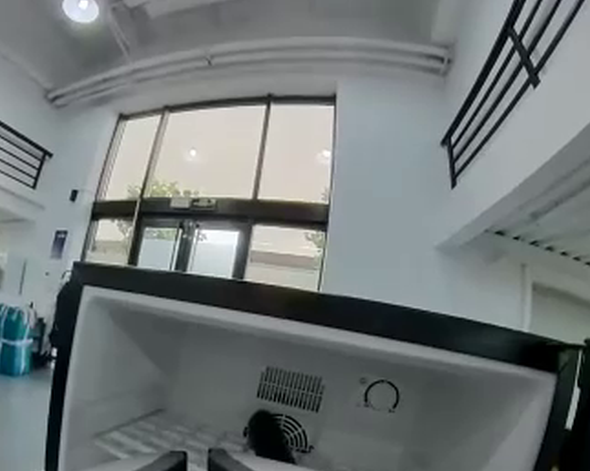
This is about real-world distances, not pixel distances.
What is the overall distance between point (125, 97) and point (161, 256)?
9.393 ft

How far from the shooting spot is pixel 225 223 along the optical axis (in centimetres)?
347.3

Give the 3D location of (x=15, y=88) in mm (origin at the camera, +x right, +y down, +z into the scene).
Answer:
(-4040, -2776, 2916)

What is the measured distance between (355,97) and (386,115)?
0.47 metres

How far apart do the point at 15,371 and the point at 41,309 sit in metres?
1.08

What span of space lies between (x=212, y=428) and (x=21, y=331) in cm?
372.5

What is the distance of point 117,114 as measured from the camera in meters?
4.14

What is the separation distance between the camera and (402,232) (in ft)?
10.12

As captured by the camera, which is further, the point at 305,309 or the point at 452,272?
the point at 452,272

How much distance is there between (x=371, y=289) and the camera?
2.90 m

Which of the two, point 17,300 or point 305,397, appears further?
point 17,300

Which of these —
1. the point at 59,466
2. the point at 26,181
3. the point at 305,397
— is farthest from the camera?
the point at 26,181

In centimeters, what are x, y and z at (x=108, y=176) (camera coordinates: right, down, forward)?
(-284.6, -111.5, 382.5)

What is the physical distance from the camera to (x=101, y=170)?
3.76 metres

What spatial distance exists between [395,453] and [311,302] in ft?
0.97

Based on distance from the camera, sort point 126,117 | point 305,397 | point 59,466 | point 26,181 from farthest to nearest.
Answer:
point 126,117 → point 26,181 → point 305,397 → point 59,466

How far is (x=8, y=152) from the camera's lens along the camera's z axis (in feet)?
9.35

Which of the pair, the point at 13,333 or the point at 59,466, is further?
the point at 13,333

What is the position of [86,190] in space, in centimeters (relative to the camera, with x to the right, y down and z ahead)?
(-300.7, -85.9, 345.2)

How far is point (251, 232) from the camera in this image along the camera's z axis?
3415 mm

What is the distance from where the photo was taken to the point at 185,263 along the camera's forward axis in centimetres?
332.4

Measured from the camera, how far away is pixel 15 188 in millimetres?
2920

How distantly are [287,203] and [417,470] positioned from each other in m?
3.29
